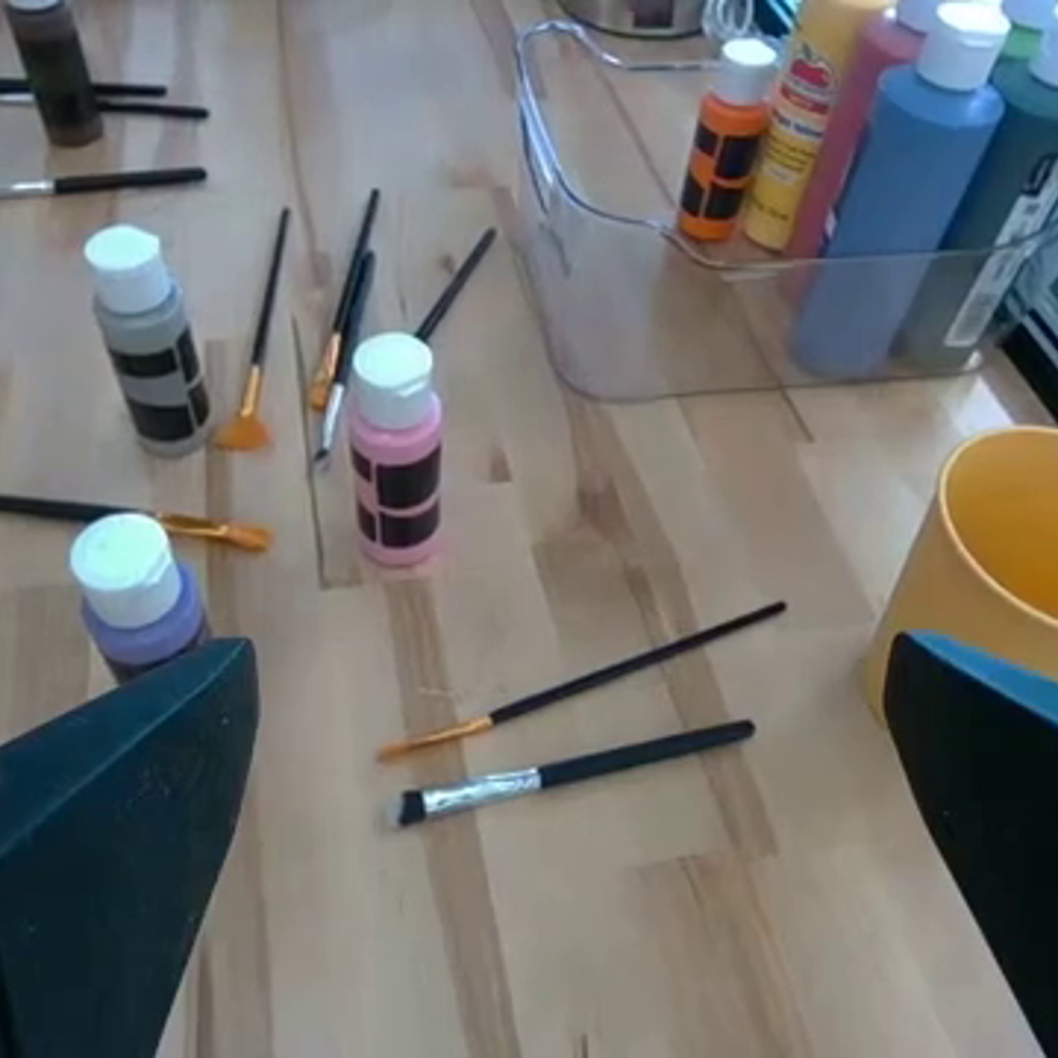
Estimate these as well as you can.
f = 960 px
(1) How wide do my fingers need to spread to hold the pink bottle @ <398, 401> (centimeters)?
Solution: 3.1 cm.
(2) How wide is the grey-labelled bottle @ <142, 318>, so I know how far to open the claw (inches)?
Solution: 1.2 in.
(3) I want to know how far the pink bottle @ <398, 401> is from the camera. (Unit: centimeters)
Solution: 31.7 cm.
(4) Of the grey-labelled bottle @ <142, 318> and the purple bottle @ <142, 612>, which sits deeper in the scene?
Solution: The grey-labelled bottle.
